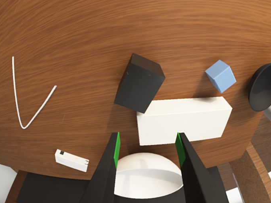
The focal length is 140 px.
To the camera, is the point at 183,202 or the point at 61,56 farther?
the point at 183,202

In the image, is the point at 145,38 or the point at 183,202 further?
the point at 183,202

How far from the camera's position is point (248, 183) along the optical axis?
0.889 meters

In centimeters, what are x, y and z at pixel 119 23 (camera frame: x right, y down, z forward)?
(-2.3, -10.6, 16.7)

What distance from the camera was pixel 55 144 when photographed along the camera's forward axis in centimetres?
31.6

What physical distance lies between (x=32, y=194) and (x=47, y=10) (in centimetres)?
102.7

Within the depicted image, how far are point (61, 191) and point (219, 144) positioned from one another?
84.3 centimetres

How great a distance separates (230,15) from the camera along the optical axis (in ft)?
0.480

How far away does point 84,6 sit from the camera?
5.97 inches

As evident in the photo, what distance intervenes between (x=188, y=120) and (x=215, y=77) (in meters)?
0.079

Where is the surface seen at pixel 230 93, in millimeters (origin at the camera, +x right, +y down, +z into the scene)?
(181, -17, 221)

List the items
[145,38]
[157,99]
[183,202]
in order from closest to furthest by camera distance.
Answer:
[145,38]
[157,99]
[183,202]

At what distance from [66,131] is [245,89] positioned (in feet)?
1.295

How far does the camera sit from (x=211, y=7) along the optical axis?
145 millimetres

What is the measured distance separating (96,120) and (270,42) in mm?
380

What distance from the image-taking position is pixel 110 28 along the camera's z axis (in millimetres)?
171

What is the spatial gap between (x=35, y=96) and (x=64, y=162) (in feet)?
0.662

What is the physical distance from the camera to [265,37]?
15.2 centimetres

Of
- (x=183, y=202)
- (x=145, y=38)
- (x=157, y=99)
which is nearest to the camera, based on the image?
(x=145, y=38)

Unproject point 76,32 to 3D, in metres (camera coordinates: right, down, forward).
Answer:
(-0.086, -0.101, 0.172)

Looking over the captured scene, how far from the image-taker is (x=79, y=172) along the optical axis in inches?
15.52

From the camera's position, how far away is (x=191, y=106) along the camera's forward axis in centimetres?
21.1
